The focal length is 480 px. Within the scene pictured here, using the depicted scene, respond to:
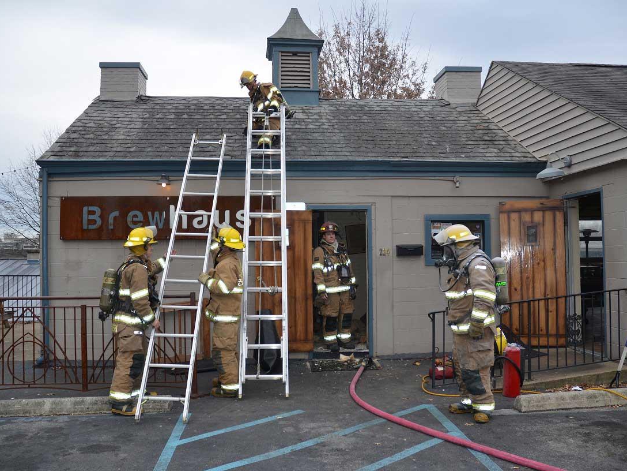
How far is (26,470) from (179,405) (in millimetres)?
1893

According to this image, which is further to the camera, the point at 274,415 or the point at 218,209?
the point at 218,209

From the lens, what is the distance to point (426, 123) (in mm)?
9770

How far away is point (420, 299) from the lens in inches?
323

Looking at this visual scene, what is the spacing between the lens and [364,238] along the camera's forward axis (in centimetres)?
1092

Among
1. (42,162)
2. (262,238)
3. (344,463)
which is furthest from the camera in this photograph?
(42,162)

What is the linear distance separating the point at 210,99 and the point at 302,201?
4185 mm

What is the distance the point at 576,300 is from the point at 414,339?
2822 mm

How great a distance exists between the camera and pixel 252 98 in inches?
318

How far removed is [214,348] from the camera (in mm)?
5772

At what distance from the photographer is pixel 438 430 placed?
487cm

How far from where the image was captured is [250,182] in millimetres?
8138

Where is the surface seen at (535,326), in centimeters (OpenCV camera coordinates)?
(354, 146, 771)

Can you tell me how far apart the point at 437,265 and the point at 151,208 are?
4.81 m

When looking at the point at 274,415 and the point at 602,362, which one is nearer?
the point at 274,415

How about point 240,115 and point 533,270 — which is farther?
point 240,115

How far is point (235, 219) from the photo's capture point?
797cm

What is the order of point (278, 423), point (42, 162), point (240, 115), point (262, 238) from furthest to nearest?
1. point (240, 115)
2. point (42, 162)
3. point (262, 238)
4. point (278, 423)

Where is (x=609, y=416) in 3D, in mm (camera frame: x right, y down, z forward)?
(3211, 1958, 5232)

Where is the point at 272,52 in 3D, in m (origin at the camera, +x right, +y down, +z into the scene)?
(-0.96, -4.27, 11.11)

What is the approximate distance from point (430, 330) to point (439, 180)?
2599mm

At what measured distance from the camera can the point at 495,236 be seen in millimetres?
8396

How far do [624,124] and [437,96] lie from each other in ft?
18.7
